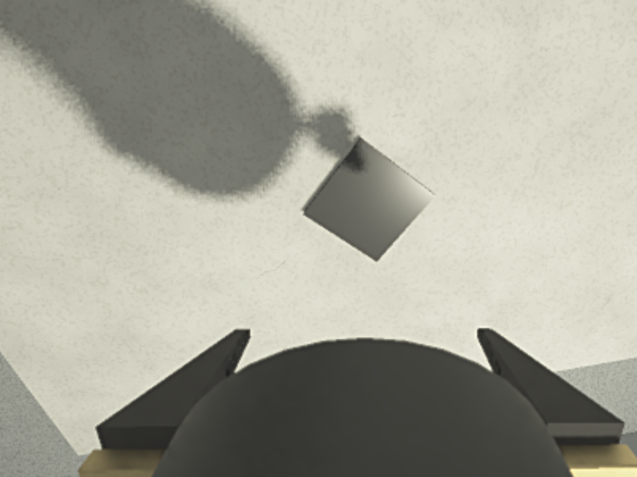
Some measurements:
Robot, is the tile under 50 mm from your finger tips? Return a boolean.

false

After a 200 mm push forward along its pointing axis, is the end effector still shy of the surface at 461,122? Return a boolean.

false

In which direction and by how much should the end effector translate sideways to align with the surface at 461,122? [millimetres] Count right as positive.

58

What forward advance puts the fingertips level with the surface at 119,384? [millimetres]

110

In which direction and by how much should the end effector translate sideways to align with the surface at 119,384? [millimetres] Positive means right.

-186

